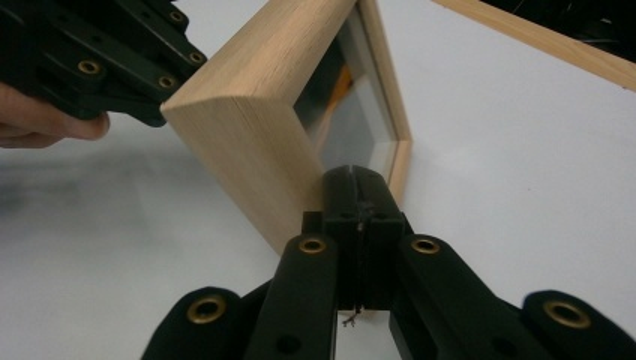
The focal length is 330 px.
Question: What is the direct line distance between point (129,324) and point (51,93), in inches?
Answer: 4.3 inches

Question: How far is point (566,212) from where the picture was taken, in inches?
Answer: 7.6 inches

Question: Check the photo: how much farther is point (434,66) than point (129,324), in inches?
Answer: 5.7 inches

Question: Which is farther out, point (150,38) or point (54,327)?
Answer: Point (54,327)

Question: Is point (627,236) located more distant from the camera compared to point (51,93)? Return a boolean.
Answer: True

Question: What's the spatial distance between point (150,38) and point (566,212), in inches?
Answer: 9.4 inches

